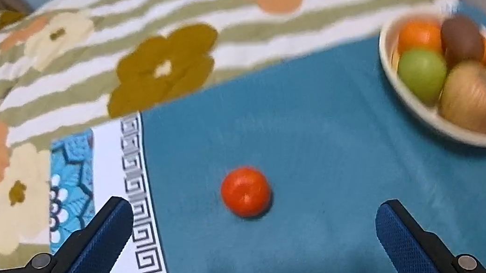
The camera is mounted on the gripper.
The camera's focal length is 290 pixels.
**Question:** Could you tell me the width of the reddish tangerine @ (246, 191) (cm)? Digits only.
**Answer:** 3.7

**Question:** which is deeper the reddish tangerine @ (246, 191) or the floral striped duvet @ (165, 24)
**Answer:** floral striped duvet

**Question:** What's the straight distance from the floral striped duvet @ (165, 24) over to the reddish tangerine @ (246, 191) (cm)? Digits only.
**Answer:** 59.7

